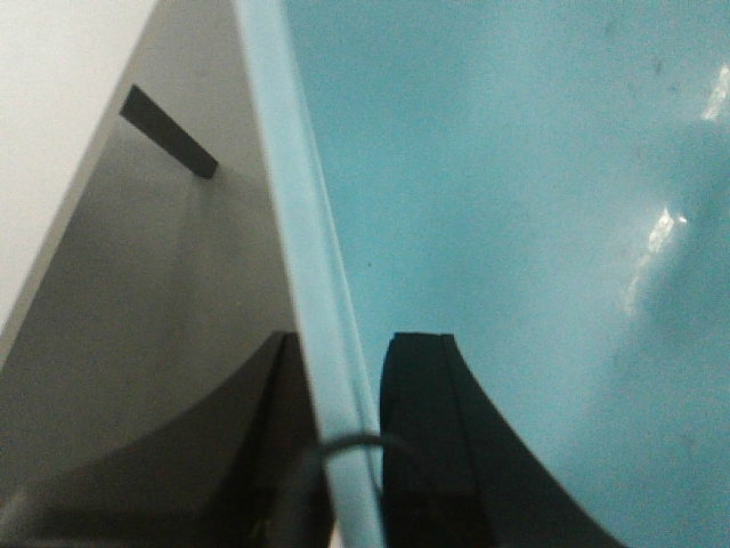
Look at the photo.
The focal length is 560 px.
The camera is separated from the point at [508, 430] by 0.080 m.
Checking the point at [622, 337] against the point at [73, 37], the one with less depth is the point at [622, 337].
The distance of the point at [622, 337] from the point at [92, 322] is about 1.139 m.
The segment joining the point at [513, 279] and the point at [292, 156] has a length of 0.138 m.
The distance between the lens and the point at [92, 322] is 1.152 m.
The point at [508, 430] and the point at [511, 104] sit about 0.156 m from each other.
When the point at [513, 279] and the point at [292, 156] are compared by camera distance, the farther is the point at [513, 279].
